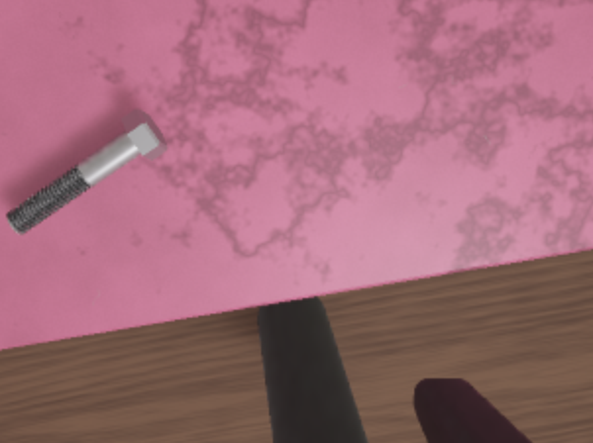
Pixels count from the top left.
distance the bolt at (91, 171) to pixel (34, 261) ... 4.7 cm
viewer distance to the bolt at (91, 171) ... 26.8 cm
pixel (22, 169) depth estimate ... 27.8 cm
